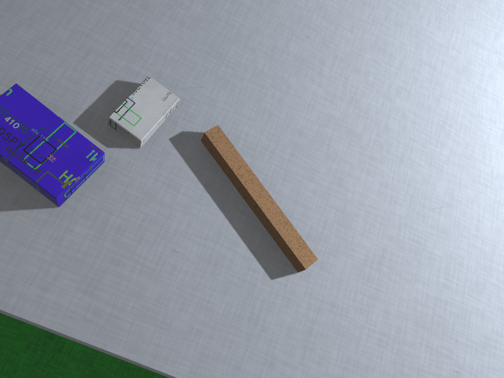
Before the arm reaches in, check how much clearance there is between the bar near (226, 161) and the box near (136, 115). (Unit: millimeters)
37 millimeters.
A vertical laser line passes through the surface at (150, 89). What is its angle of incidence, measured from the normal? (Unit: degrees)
0°.
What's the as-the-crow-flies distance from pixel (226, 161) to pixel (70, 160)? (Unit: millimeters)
128 millimeters.
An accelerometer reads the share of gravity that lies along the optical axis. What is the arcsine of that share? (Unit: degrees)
64°.
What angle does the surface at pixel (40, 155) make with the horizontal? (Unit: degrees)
0°.
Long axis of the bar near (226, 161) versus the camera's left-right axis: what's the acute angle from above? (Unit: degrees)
52°.
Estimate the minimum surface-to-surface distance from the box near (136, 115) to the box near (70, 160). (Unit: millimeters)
28 millimeters.
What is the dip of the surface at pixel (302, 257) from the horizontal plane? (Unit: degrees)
1°.
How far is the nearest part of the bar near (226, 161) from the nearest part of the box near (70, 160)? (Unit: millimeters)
88 millimeters.
